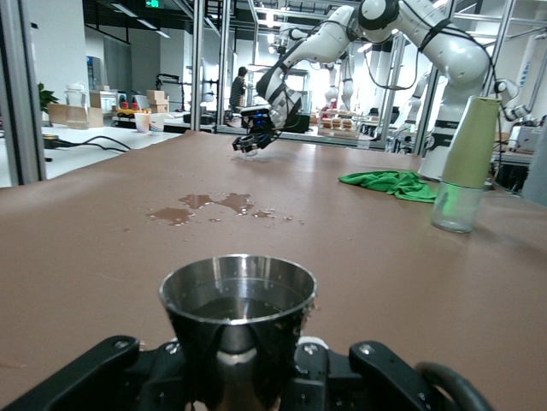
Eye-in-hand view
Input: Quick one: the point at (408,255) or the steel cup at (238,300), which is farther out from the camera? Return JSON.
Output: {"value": "point at (408,255)"}
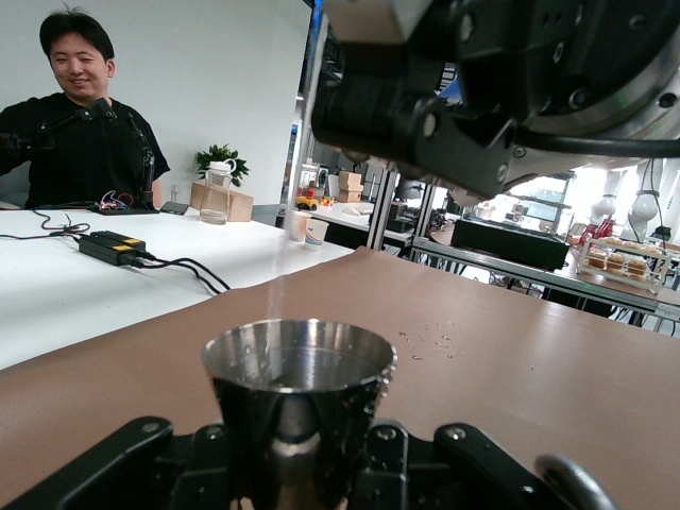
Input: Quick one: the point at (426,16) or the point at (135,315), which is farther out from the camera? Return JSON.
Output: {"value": "point at (135,315)"}
